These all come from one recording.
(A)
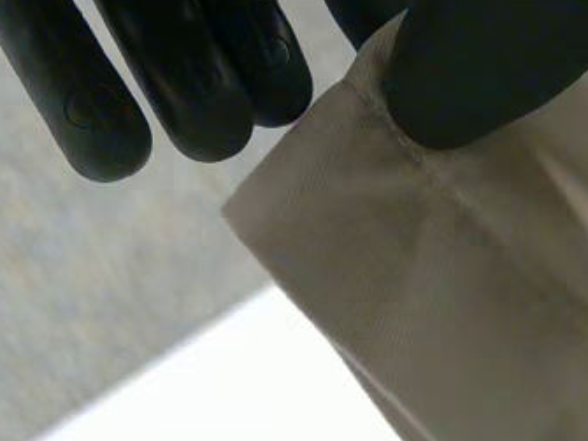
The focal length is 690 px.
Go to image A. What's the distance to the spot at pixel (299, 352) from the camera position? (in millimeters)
around 593 mm
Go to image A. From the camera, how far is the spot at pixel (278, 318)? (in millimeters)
around 656 mm
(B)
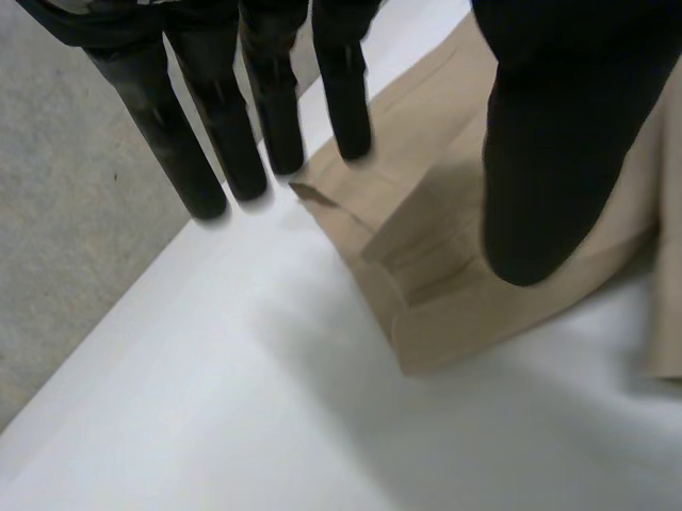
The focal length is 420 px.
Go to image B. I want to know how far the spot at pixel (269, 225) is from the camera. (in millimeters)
around 421 mm
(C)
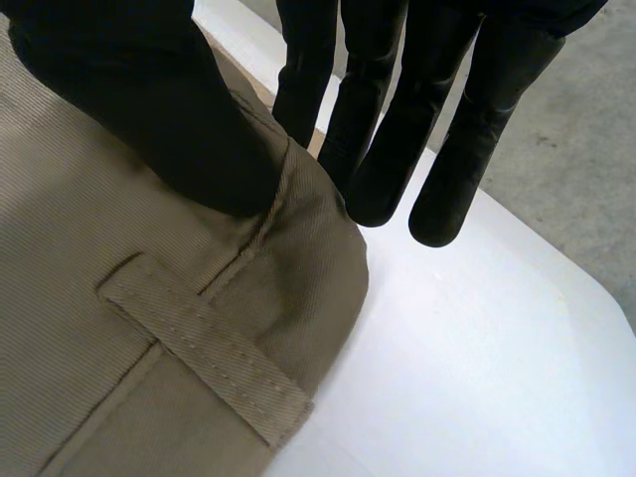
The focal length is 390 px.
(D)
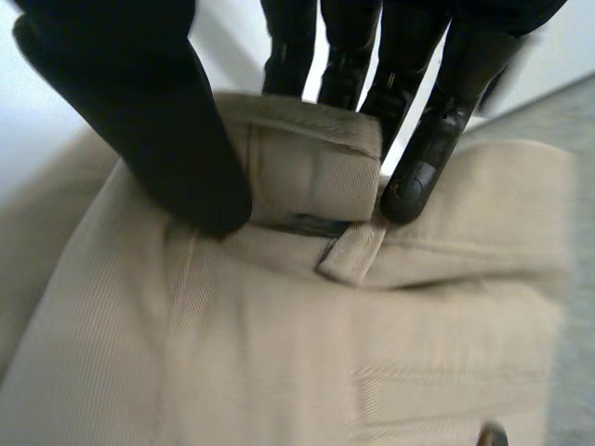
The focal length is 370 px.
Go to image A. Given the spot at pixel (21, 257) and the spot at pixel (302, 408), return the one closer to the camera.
the spot at pixel (302, 408)
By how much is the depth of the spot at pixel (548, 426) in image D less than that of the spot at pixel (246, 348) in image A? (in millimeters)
160 mm
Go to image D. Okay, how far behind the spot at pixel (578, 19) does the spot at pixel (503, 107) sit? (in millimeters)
around 127 mm
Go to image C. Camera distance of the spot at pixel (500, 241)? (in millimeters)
around 462 mm
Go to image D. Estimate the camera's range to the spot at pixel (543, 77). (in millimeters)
around 702 mm
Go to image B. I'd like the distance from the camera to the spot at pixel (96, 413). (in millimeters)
around 377 mm
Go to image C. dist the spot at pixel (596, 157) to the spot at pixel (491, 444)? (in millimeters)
around 498 mm
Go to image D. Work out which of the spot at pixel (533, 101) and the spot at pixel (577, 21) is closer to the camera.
the spot at pixel (577, 21)
